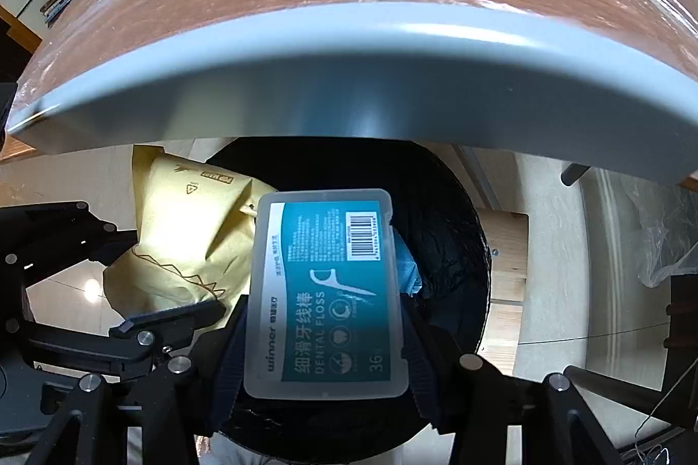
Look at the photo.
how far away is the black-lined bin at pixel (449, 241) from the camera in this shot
174 mm
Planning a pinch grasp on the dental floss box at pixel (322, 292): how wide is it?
52 mm
